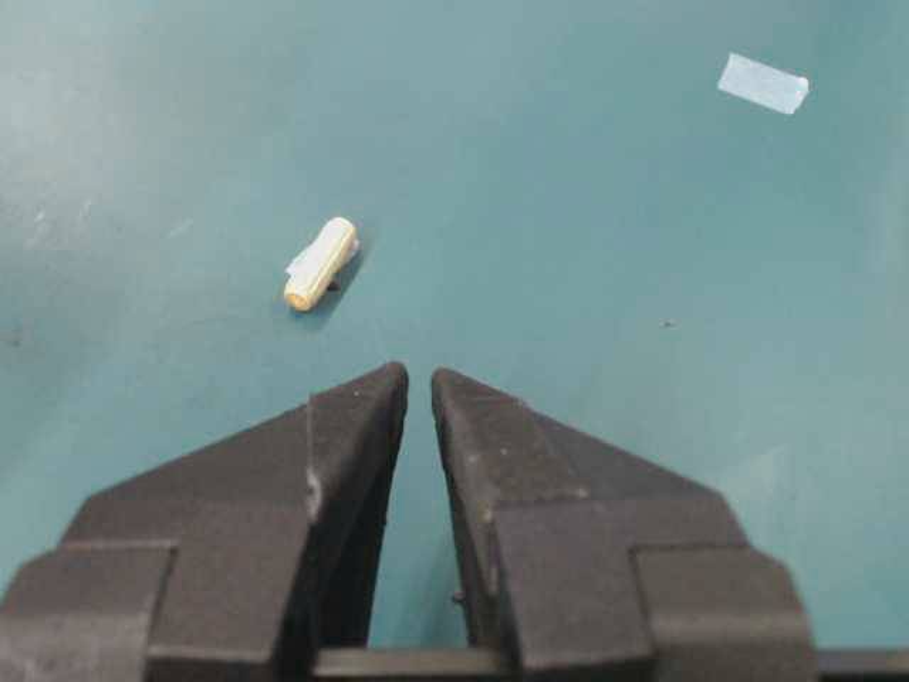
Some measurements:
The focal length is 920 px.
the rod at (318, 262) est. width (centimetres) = 1.0
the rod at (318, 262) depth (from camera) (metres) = 0.227
